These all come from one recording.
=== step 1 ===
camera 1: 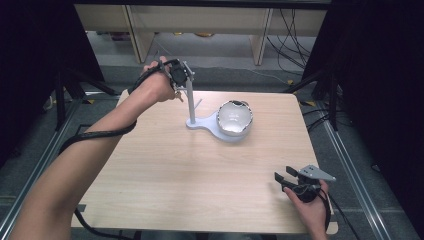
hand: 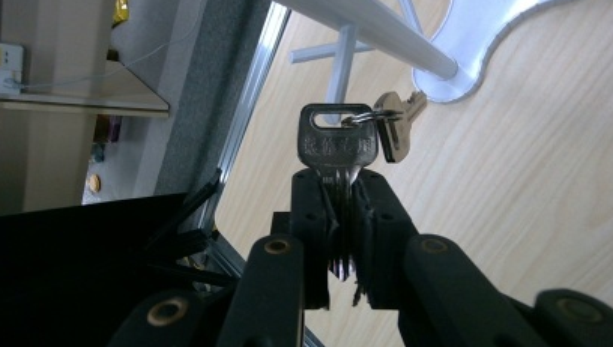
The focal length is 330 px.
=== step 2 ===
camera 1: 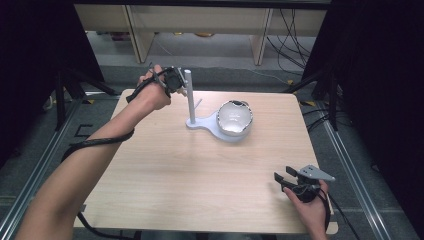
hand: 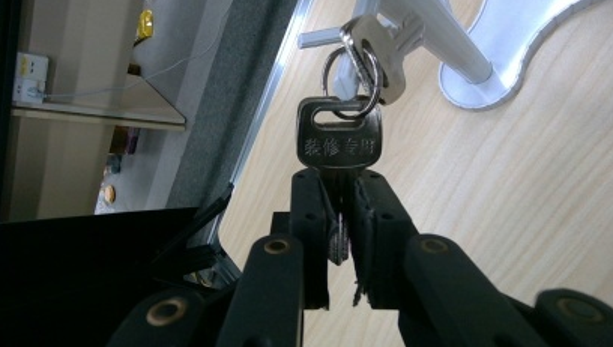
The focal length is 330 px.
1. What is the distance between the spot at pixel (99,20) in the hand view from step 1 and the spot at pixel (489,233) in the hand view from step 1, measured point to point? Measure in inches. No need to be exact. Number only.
55
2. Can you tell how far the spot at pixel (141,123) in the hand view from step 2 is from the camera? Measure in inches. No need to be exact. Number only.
53
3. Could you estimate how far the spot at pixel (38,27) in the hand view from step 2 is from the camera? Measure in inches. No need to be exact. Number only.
40
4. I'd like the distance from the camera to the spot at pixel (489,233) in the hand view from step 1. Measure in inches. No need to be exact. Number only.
11
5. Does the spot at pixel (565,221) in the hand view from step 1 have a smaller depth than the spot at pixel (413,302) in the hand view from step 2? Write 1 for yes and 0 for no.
0
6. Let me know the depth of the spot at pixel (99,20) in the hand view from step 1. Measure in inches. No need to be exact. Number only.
45
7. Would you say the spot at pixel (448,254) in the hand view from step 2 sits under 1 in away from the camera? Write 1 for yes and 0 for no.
0
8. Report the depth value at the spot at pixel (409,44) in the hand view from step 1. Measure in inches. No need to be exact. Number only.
7
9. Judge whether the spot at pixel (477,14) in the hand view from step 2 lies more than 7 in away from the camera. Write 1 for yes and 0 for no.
1
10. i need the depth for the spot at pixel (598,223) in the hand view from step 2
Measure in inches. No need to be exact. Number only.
8
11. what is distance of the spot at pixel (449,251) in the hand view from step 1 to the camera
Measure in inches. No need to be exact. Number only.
3
